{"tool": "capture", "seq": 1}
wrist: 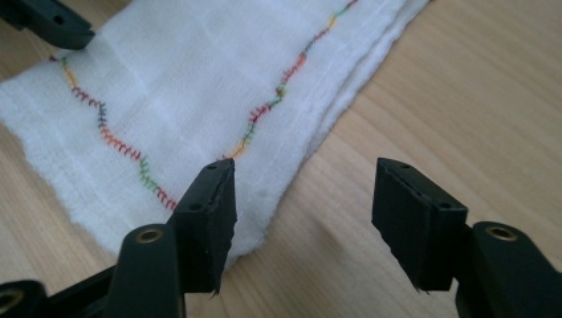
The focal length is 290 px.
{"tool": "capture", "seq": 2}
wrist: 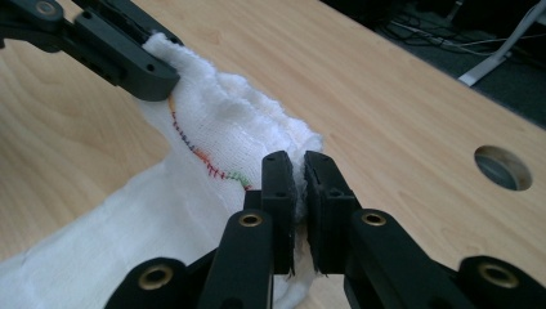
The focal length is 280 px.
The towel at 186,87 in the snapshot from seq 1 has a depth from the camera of fifteen centimetres.
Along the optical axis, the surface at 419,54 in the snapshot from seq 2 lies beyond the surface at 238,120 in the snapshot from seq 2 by one hundred forty centimetres.
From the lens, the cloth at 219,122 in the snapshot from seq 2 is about eleven centimetres away.
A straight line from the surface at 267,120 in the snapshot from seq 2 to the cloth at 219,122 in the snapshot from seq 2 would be two centimetres long.
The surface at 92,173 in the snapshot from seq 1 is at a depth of twelve centimetres.
